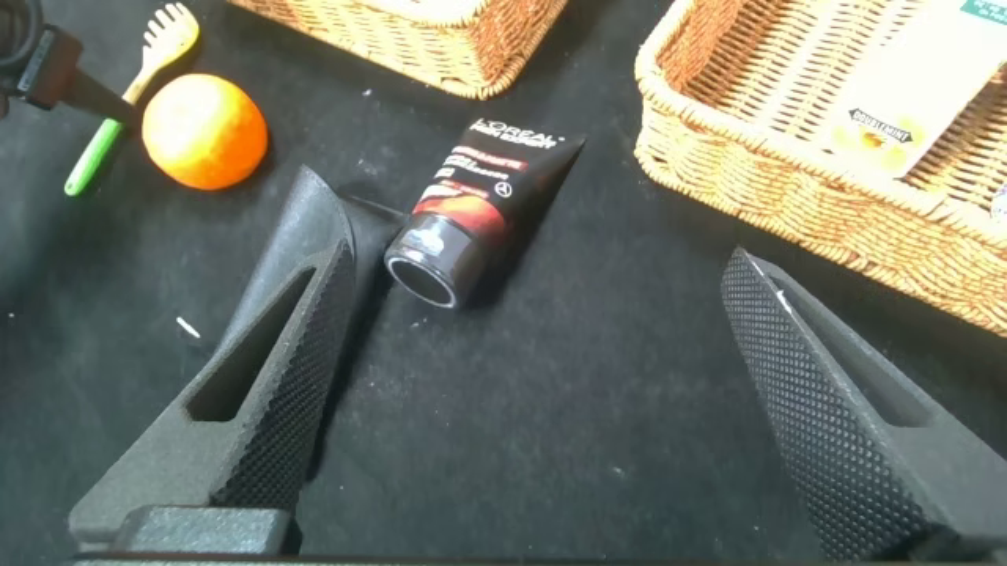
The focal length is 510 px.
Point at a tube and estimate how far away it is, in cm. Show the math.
Position in the image: (505, 165)
Endpoints: (416, 295), (532, 131)
Apparent size = sqrt((532 - 416)^2 + (295 - 131)^2) = 201 px
Real size: about 12.2 cm
Depth = focal length * real size / apparent size = 510 * 12.2 / 201 = 31.0 cm
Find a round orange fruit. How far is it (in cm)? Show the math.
Position in the image: (205, 123)
Endpoints: (166, 171), (245, 92)
Apparent size = sqrt((245 - 166)^2 + (171 - 92)^2) = 112 px
Real size: about 7.3 cm
Depth = focal length * real size / apparent size = 510 * 7.3 / 112 = 33.2 cm
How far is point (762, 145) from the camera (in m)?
0.207
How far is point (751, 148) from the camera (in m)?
0.213
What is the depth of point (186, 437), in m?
0.072
